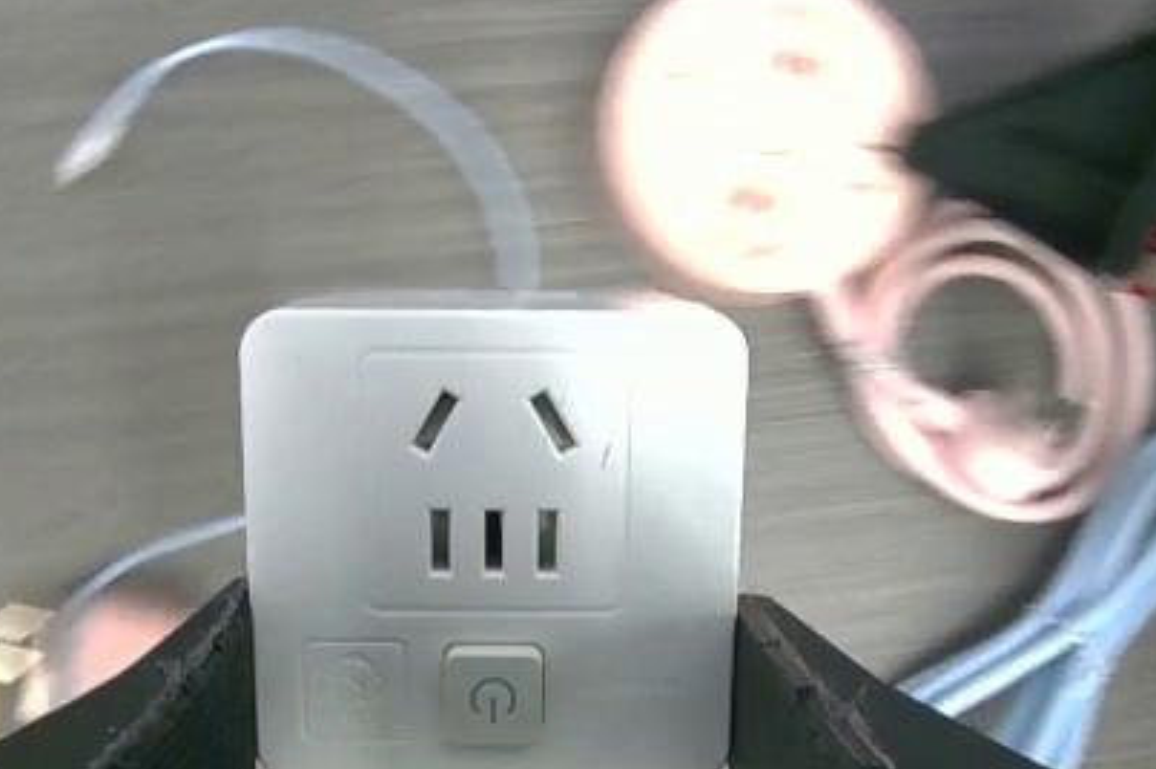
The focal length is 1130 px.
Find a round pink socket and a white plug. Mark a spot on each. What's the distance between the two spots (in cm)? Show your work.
Round pink socket: at (764, 96), depth ~ 34.5 cm
White plug: at (494, 477), depth ~ 12.5 cm
Gap across the image ~ 13.9 cm
Depth gap = 34.5 - 12.5 = 22.0 cm
Straight-line distance = sqrt(gap across the image**2 + depth gap**2) = sqrt(13.9**2 + 22.0**2) = 26.0 cm
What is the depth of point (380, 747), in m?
0.133
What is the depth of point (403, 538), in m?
0.127
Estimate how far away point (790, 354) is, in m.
0.378
